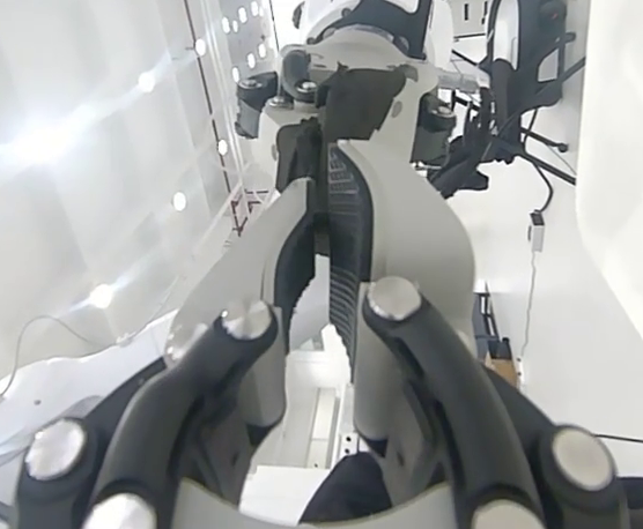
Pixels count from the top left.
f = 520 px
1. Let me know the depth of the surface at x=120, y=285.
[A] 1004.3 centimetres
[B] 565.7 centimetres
B
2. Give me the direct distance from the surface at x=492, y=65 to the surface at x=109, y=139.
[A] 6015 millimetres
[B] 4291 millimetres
B
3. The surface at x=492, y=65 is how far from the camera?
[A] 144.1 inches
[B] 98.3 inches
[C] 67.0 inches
B
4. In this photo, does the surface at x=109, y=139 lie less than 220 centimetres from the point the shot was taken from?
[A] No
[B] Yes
A
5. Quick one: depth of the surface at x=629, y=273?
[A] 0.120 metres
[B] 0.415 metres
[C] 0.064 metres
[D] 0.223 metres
B
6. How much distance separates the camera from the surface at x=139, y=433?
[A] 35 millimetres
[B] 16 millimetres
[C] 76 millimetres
C
